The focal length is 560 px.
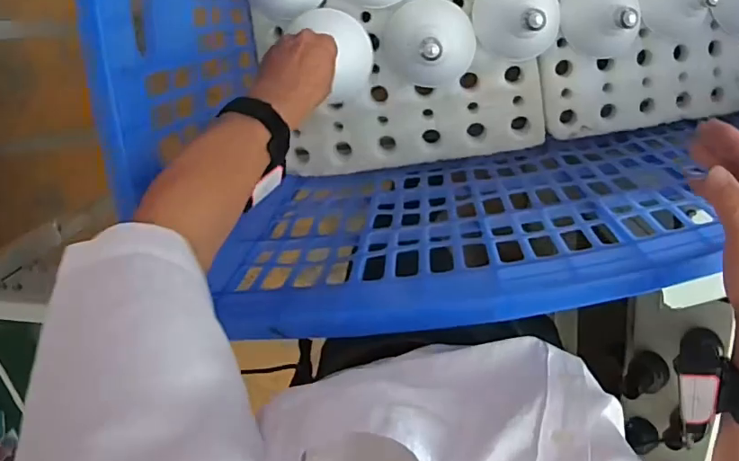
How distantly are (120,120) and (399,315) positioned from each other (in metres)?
0.261

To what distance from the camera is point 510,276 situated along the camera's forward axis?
0.434 meters

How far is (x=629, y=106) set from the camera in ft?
2.332

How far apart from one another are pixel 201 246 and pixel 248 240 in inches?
9.35

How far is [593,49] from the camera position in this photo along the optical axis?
672 millimetres

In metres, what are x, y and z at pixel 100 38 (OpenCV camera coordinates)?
(-0.204, -0.134, 0.361)

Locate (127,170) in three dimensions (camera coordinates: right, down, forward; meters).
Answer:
(-0.189, -0.040, 0.403)

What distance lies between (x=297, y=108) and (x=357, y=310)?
0.197 metres

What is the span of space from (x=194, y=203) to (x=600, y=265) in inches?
12.04

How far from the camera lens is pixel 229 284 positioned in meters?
0.513

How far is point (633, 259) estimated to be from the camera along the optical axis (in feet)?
1.330

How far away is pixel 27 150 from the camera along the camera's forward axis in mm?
1426

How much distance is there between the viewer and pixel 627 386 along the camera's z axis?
0.648m

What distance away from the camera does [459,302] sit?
0.422 meters

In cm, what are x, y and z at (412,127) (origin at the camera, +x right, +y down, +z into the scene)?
(5.8, -14.0, 74.4)

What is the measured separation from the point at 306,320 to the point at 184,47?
0.283 m

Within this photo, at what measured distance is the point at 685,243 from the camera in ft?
1.330
